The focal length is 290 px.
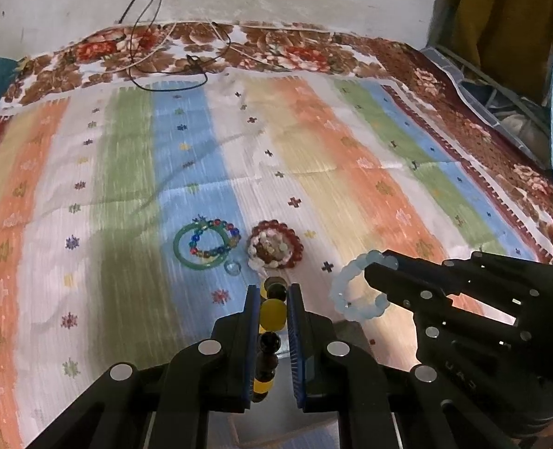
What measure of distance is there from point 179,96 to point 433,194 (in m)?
0.598

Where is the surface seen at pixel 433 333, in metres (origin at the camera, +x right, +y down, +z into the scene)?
(0.073, 0.051, 0.111)

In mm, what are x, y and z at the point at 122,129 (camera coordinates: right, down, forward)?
(-301, -187, 478)

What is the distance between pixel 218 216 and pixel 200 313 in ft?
0.482

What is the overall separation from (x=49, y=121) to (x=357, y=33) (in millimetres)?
1161

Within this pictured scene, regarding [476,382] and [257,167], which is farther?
[257,167]

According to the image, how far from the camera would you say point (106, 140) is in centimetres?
45.2

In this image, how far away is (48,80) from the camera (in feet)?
1.783

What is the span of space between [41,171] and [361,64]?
1006 mm

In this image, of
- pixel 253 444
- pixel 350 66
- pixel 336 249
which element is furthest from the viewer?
pixel 350 66

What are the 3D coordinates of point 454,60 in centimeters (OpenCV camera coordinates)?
(82.6, -75.7, 96.8)

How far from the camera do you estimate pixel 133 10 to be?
65.2 centimetres

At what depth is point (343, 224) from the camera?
16.78 inches

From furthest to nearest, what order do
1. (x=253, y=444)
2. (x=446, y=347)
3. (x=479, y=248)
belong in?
(x=479, y=248) > (x=253, y=444) > (x=446, y=347)

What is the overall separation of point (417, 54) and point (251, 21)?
0.736m

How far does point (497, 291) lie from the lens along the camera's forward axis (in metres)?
0.133

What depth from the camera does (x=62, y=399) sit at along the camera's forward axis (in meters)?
0.193

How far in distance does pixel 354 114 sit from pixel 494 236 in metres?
0.452

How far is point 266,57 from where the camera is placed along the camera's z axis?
0.775 m

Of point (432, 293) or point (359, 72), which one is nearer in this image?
point (432, 293)

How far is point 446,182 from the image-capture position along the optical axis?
1.877 feet

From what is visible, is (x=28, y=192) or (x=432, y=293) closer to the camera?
(x=432, y=293)

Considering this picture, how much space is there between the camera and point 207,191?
42.0 cm
